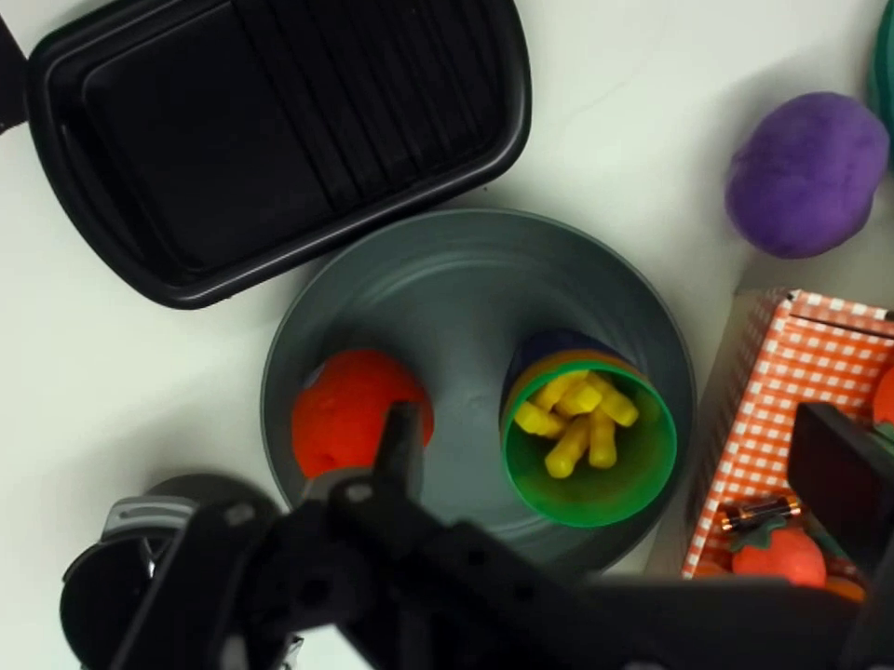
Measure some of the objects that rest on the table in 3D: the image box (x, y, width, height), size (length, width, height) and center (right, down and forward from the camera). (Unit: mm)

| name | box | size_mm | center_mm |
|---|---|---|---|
| purple clay ball | [725, 92, 164, 167] | [79, 62, 63] | [178, -84, 351] |

